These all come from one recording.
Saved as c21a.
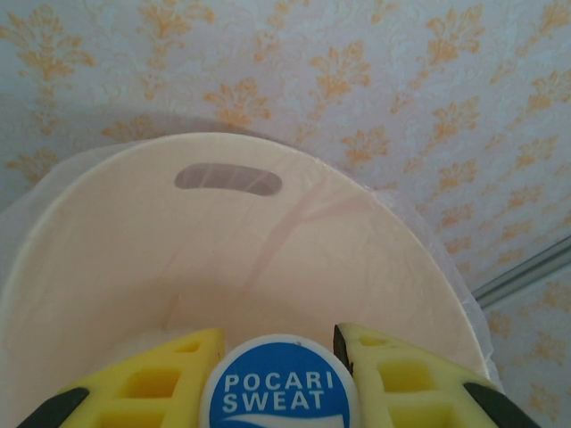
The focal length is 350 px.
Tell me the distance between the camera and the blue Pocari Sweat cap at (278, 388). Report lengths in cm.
6.4 centimeters
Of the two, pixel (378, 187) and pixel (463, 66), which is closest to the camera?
Pixel (463, 66)
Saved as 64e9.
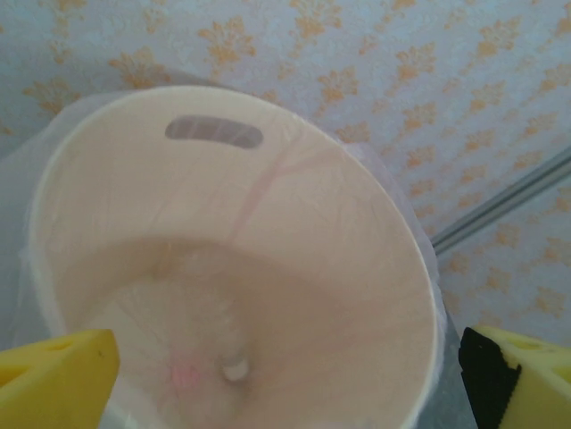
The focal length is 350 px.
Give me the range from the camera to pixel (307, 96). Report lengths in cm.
42.6 centimeters
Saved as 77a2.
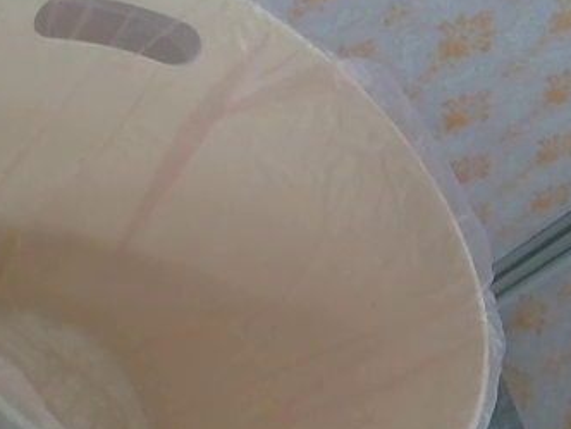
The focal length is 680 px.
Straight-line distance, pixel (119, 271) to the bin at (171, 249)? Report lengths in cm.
4.9 centimeters
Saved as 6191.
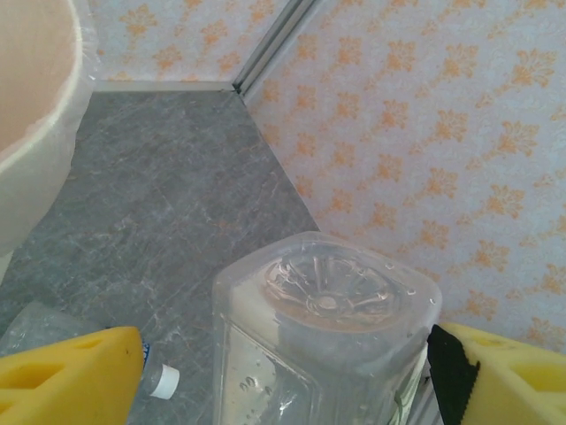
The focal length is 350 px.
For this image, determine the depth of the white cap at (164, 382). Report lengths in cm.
35.6 centimeters
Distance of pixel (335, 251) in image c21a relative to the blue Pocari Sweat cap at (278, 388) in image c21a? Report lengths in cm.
25.2 centimeters
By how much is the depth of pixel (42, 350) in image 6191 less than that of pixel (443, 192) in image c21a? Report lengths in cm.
37.5 centimeters
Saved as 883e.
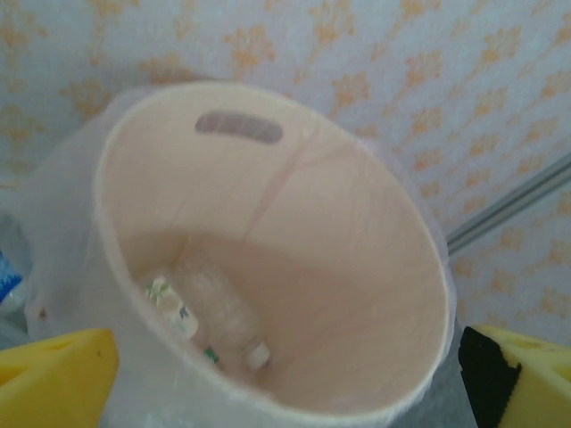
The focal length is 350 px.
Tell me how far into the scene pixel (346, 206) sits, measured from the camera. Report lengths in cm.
36.7 centimeters
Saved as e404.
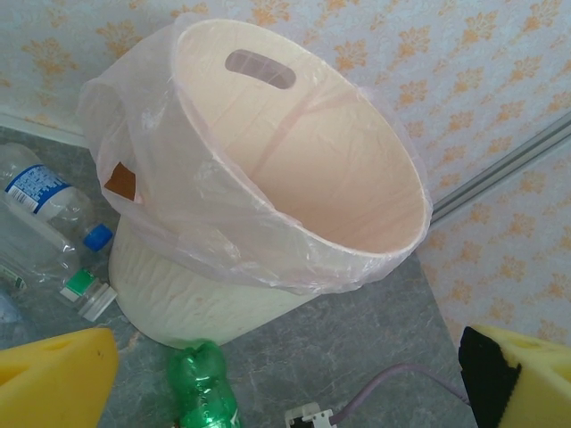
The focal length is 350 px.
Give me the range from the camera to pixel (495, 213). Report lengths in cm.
79.0 centimeters
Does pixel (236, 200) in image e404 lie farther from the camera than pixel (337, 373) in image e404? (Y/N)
N
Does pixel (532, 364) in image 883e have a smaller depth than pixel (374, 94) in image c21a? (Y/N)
Y
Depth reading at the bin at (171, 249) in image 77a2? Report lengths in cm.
44.6 centimeters
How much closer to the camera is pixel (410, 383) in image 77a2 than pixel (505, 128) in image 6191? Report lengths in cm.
19.1 centimeters
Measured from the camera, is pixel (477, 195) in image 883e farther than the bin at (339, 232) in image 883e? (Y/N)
Y
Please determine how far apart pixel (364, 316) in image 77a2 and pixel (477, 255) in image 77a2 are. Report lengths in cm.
7.2 centimeters
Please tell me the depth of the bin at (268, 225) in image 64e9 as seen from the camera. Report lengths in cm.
39.2 centimeters
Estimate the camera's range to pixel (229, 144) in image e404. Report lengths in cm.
46.3 centimeters
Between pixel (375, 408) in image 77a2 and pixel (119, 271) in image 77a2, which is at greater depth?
Pixel (119, 271) in image 77a2
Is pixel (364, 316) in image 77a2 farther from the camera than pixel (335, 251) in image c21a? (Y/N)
Y
